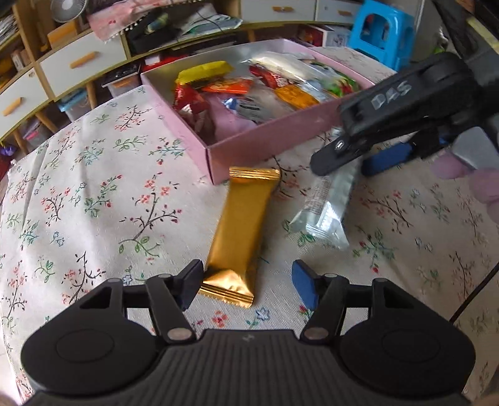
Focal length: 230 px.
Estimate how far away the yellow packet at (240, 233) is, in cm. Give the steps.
Real size ≈ 3.2 cm
Opposite edges: (217, 228), (261, 238)
Size in pixels = √((261 − 217)² + (238 − 228)²) = 45 px
Depth = focal length × real size / size in pixels = 230 × 3.2 / 45 = 16.4 cm
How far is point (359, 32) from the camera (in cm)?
96.1
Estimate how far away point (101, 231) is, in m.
0.18
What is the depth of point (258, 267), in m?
0.17
